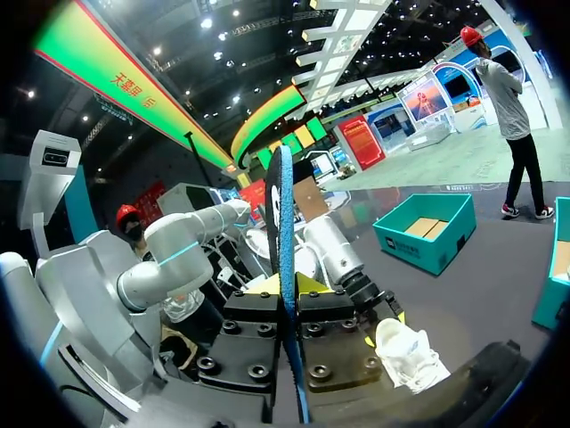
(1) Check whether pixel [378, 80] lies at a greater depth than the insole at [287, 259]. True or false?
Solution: True.
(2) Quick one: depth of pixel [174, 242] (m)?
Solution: 0.359
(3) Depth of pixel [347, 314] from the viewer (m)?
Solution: 0.075
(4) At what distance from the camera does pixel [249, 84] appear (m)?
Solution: 5.879
